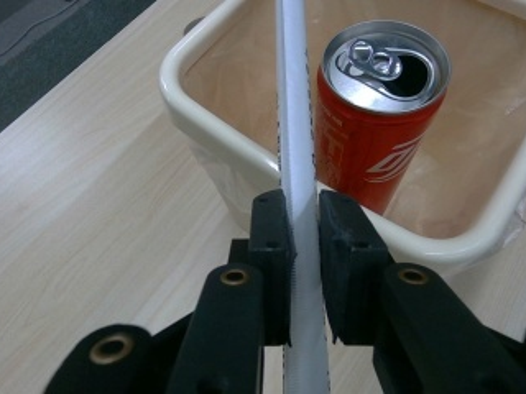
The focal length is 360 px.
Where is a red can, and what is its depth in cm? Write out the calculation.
Location: (377, 123)
Edge pixels: (318, 79), (422, 134)
Size in the image = √((422 − 318)² + (134 − 79)²) = 118 px
Actual size ≈ 5.2 cm
Distance = focal length × actual size ÷ size in the image = 360 × 5.2 ÷ 118 = 15.9 cm
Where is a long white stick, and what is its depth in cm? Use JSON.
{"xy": [293, 123], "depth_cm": 12.4}
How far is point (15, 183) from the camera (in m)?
0.316
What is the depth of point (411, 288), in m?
0.067
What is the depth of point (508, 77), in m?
0.204
